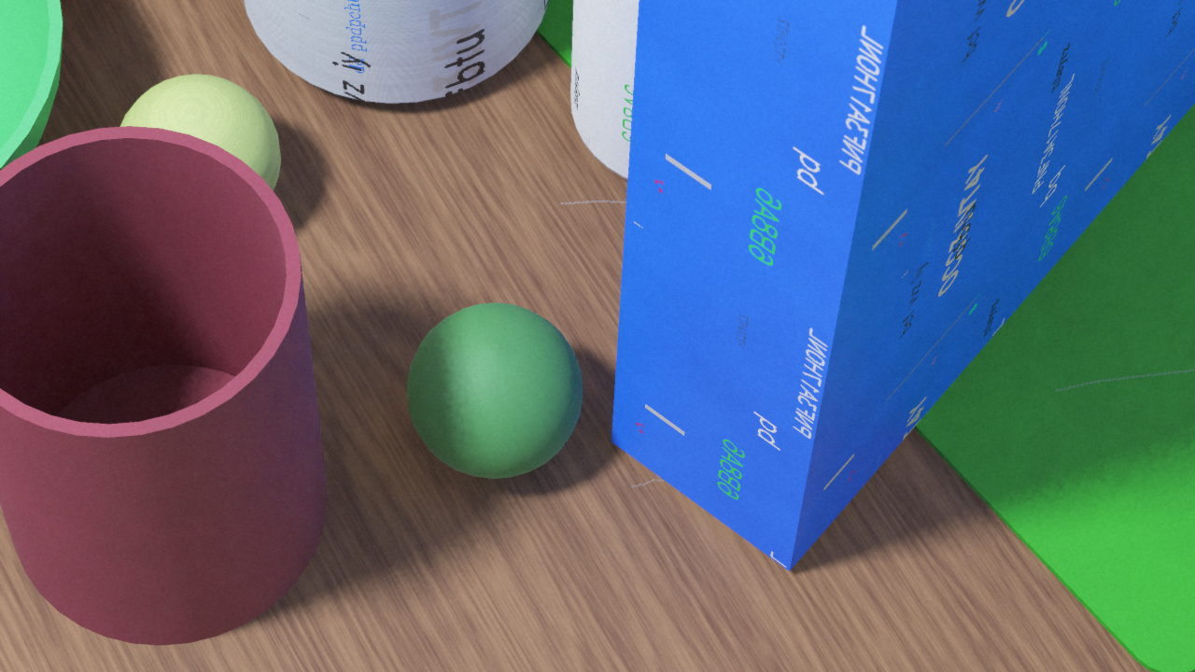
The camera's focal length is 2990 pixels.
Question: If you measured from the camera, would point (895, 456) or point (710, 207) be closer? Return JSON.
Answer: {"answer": "point (710, 207)"}

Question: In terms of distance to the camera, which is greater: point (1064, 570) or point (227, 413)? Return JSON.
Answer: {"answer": "point (1064, 570)"}

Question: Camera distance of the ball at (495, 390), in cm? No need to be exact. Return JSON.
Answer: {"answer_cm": 67}

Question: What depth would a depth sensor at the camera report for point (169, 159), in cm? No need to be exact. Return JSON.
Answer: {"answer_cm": 63}

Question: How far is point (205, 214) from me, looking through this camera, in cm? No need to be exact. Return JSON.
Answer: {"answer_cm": 65}

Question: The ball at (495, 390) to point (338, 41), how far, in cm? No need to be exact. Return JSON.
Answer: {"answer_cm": 11}

